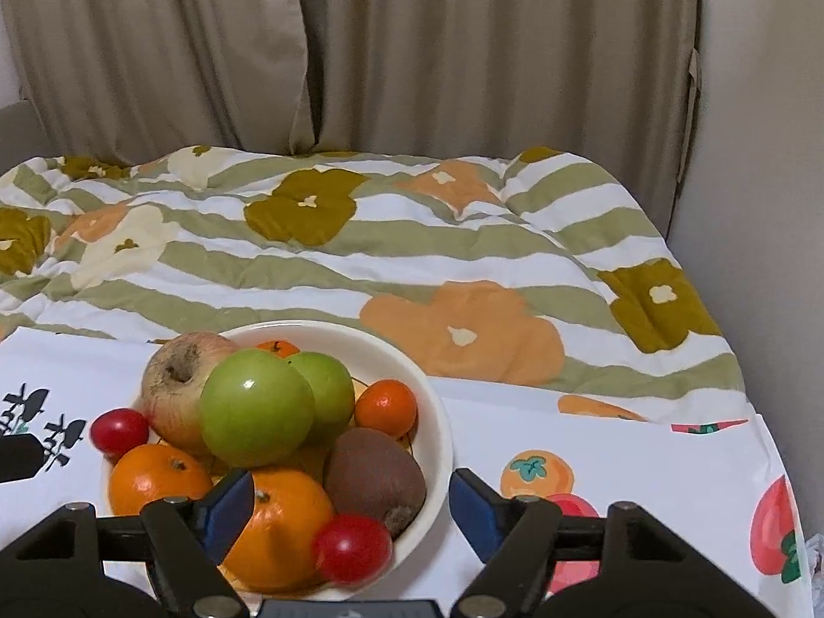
Query: To increase the gap between the kiwi and the small orange fruit at (153, 471) by moving only the kiwi, do I sweep it right or left in the image?
Result: right
Query: Going sideways from the right border of the picture to the small orange fruit at (153, 471), would the path cross the kiwi's horizontal position?
Result: yes
Query: Which edge of the photo, right or left, is the green apple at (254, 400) farther from?
Result: right
